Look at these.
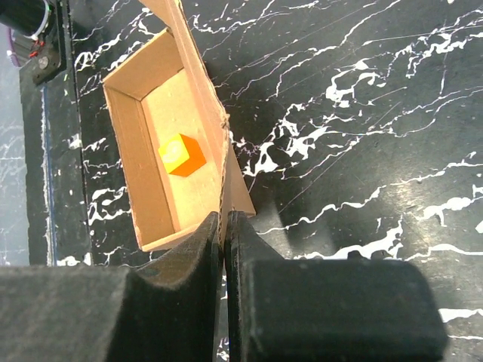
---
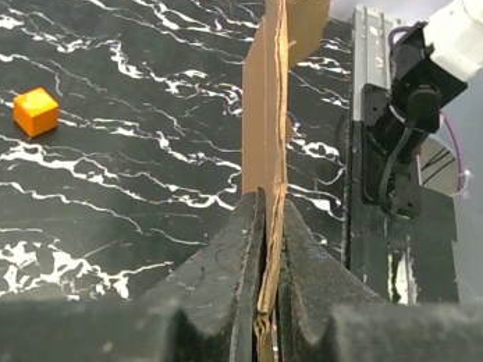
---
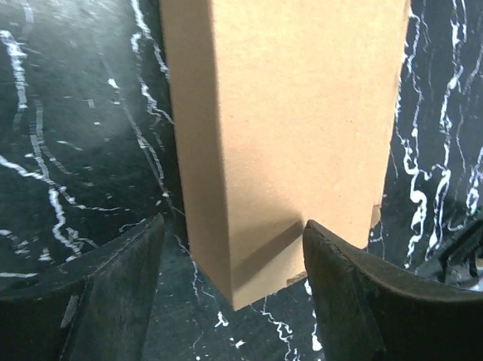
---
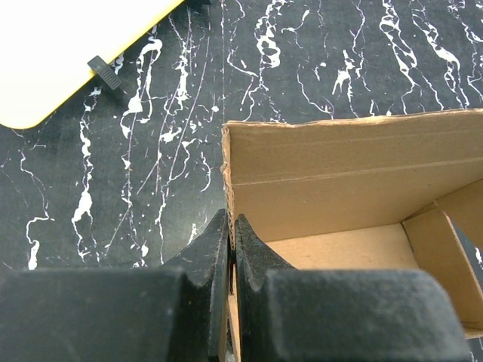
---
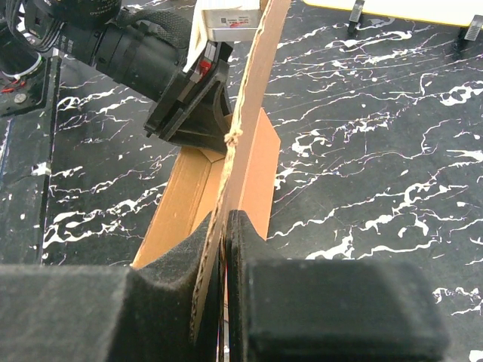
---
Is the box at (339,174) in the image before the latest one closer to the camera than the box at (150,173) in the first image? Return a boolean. true
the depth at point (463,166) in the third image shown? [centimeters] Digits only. 34.0
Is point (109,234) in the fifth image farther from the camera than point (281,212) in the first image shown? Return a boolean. true
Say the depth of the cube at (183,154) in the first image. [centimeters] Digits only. 27.1
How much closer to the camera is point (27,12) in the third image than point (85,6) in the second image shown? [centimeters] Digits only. 53.9
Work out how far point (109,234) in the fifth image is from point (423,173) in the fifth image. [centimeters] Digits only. 35.0
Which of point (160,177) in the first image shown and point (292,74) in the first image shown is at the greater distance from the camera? point (160,177) in the first image shown
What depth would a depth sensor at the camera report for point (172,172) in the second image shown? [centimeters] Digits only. 53.8
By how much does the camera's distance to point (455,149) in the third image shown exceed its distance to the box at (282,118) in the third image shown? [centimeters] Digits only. 19.3
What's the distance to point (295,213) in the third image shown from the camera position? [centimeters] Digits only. 14.5
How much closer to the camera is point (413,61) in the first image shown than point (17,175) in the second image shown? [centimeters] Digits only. 26.3
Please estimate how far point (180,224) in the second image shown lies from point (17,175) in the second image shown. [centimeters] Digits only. 14.8
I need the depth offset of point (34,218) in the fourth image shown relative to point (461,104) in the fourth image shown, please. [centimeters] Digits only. -7.9
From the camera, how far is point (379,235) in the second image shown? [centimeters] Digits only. 56.3
